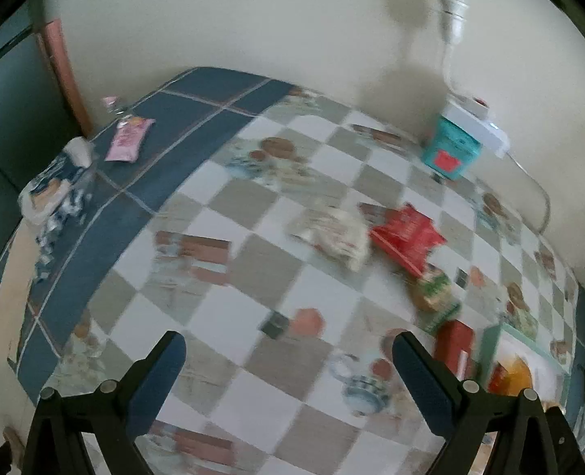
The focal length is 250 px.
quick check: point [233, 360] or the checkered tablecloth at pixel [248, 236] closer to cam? point [233, 360]
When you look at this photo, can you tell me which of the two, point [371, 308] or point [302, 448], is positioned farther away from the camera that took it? point [371, 308]
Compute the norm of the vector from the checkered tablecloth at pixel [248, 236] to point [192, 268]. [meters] about 0.068 meters
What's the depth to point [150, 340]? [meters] about 0.197 meters
